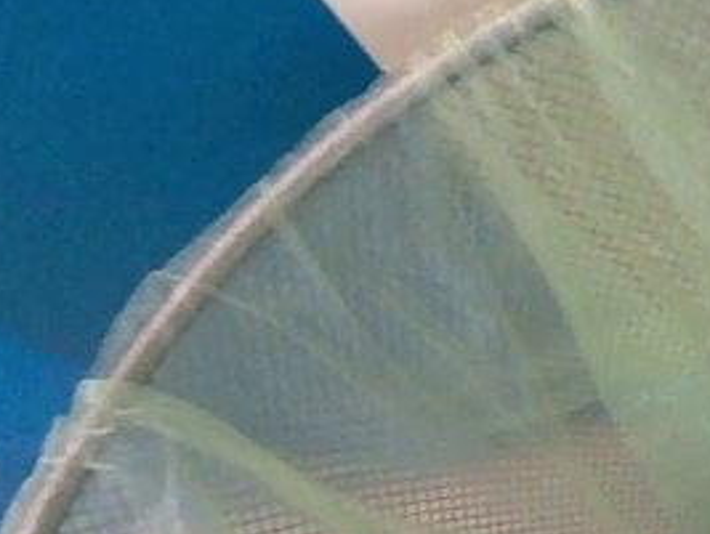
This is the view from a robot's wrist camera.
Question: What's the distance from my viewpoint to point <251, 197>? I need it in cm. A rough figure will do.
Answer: about 21 cm

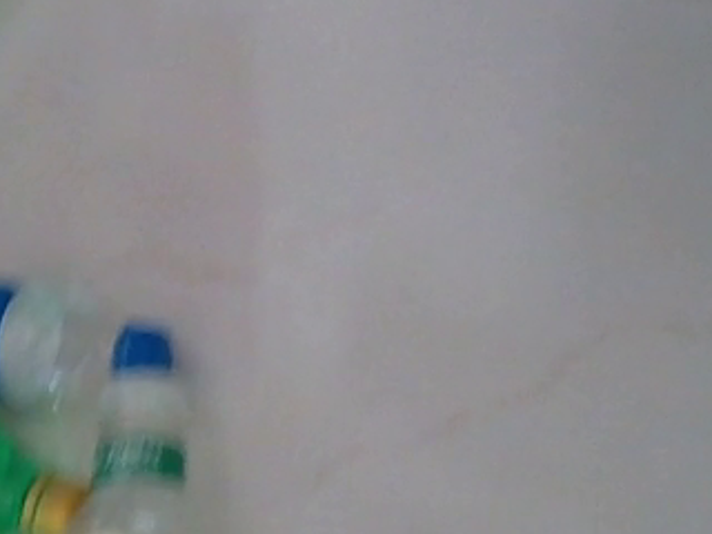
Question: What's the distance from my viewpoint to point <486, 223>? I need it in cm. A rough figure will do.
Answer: about 41 cm

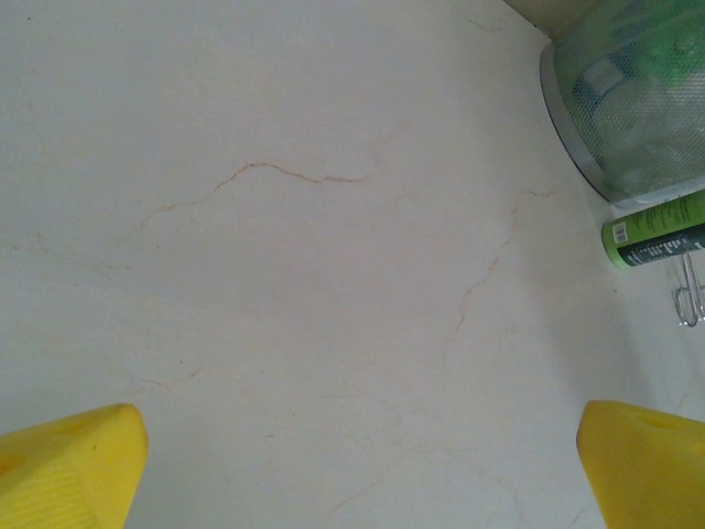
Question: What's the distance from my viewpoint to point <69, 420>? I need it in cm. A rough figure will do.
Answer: about 8 cm

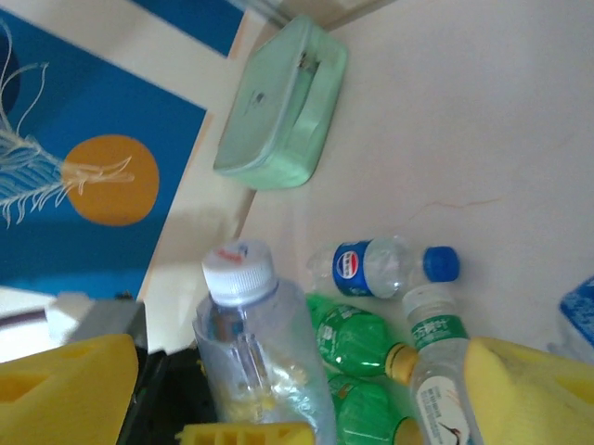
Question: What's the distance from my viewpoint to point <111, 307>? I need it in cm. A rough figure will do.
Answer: about 18 cm

